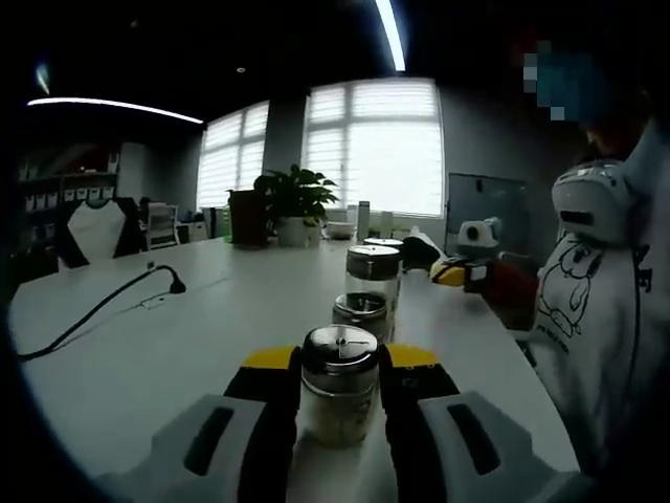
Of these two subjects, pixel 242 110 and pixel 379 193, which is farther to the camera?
pixel 242 110

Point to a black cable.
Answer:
(99, 305)

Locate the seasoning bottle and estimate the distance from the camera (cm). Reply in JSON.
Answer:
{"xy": [338, 386], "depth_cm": 10.1}

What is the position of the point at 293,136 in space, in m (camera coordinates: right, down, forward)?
(-0.659, -1.516, 2.646)

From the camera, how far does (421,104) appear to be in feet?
6.872

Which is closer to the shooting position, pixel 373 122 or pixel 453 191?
pixel 453 191

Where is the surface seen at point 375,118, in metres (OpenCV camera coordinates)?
(0.396, -1.578, 2.318)

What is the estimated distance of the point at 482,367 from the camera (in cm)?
19.2

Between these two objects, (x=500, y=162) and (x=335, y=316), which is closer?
(x=335, y=316)

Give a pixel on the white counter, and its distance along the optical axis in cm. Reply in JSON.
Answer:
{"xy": [209, 325], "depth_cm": 26.5}

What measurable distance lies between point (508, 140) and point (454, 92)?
2.799 feet

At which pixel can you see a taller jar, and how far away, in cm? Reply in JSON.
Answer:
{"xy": [373, 276], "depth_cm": 20.9}

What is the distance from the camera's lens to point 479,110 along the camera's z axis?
5.976 feet

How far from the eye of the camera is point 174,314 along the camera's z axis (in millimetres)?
268

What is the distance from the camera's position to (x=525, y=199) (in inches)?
66.44

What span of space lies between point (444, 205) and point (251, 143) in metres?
2.882

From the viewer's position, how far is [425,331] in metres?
0.290

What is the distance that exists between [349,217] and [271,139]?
6.038 feet

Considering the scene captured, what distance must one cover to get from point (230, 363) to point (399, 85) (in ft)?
9.925

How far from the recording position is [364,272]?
211mm

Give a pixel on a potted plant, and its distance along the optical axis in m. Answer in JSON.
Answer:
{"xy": [296, 204], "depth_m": 0.955}

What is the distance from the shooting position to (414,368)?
0.076m
